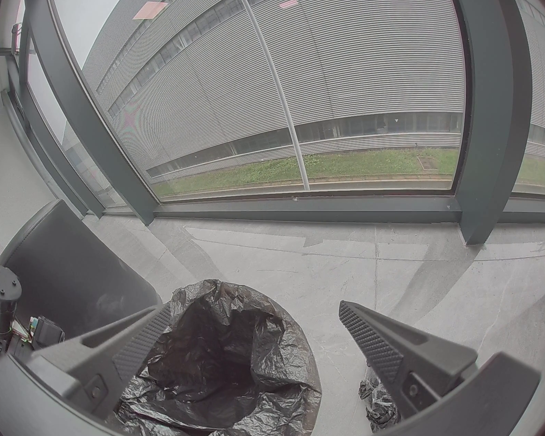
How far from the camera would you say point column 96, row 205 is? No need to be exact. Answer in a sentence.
Point column 96, row 205 is at a depth of 1576 mm.
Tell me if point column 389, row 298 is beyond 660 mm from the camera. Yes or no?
no
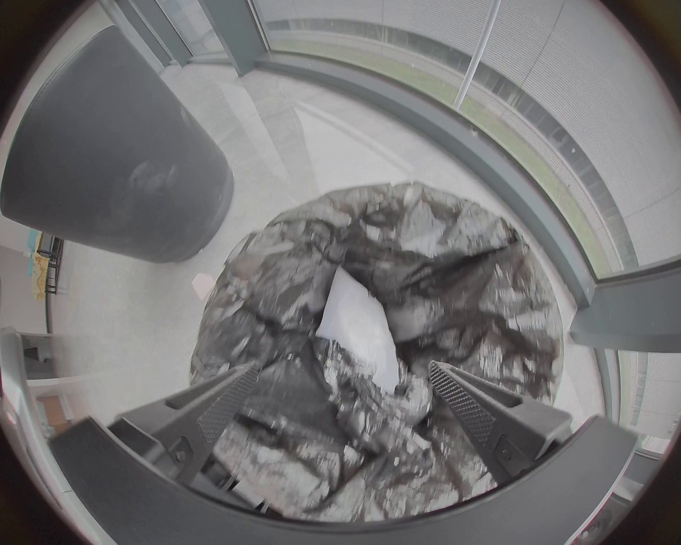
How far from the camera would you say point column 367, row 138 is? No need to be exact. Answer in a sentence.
Point column 367, row 138 is at a depth of 370 mm.
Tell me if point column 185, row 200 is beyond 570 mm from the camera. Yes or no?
no
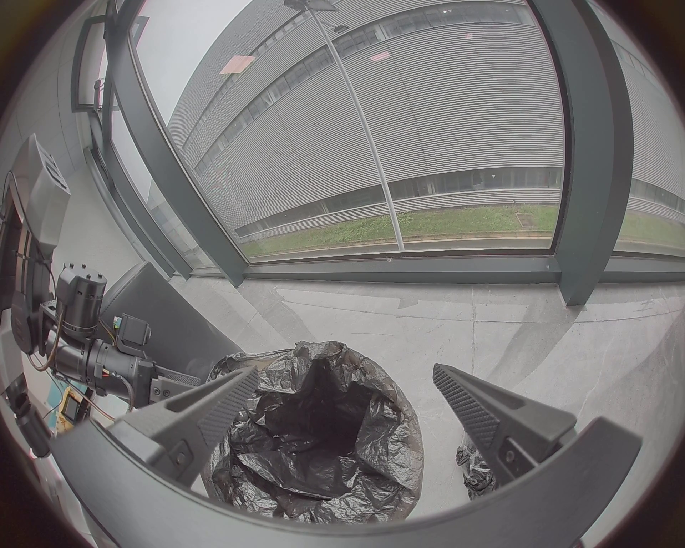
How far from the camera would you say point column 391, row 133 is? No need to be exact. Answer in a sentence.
Point column 391, row 133 is at a depth of 374 mm.
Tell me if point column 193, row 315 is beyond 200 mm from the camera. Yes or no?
yes
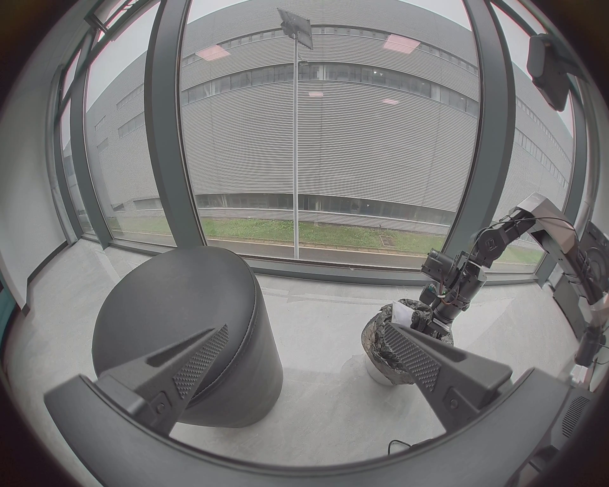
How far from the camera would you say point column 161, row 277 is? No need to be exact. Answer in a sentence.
Point column 161, row 277 is at a depth of 227 mm.
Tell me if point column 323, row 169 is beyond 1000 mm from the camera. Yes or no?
no
